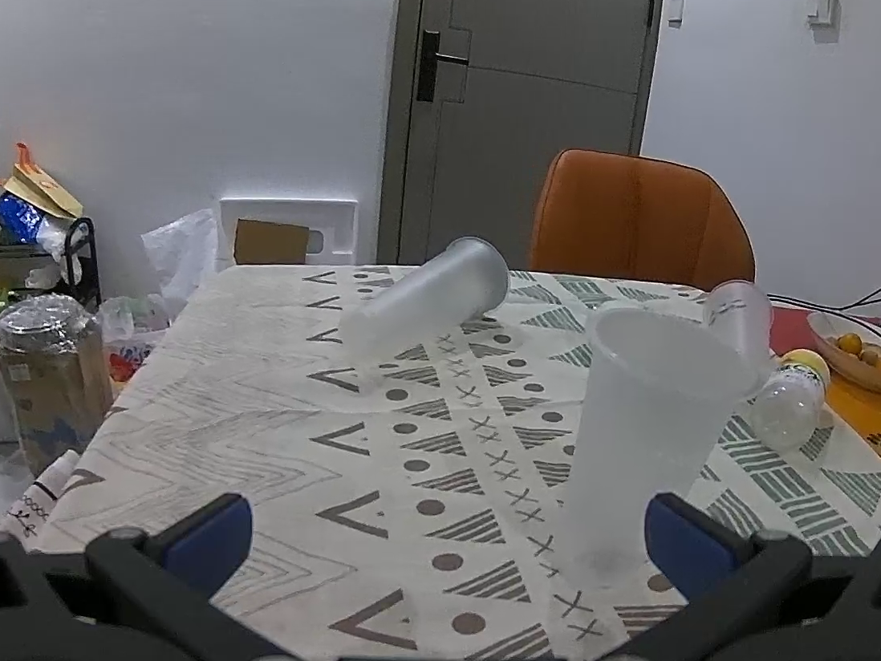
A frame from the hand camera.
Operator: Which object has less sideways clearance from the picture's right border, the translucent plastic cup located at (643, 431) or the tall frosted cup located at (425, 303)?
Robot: The translucent plastic cup.
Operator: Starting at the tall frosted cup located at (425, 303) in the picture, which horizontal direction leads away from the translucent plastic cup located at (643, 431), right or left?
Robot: Left.
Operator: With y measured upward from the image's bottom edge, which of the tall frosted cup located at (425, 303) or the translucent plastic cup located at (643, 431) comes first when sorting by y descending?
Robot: The tall frosted cup.
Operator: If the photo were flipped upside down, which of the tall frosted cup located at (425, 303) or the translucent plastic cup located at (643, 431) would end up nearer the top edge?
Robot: The translucent plastic cup.
